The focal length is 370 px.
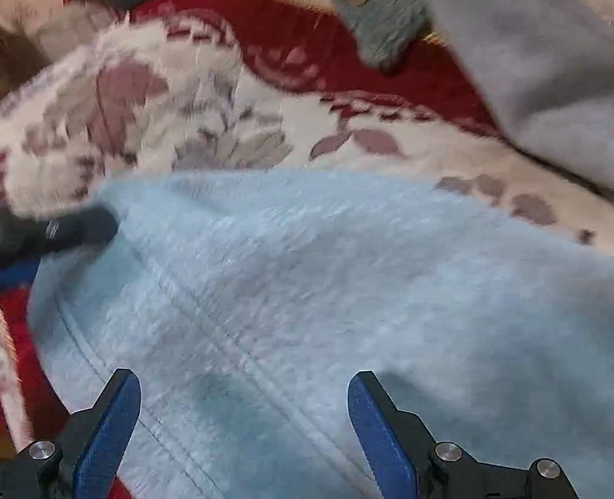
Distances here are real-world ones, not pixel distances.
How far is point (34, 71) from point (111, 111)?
1132 millimetres

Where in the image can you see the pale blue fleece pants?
(369,321)

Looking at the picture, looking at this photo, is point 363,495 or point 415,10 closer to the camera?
point 363,495

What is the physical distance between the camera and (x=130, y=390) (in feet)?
0.321

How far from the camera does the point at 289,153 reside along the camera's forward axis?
0.291m

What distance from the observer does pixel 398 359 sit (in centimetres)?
12.9

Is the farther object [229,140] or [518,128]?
[229,140]

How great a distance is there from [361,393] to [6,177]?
407 mm

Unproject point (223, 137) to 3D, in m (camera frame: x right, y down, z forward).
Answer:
(-0.080, -0.112, 0.351)

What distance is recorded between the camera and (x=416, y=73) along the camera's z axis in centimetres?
33.0

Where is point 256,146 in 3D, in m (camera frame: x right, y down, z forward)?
(-0.042, -0.091, 0.317)

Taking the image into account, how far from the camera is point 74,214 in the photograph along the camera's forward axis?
162 millimetres

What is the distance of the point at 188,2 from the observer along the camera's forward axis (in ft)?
1.465

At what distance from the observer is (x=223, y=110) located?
0.379m

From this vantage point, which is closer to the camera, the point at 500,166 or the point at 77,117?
the point at 500,166

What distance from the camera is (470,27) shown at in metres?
0.214

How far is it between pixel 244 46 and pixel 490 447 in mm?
456

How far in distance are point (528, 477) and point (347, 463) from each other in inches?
2.47
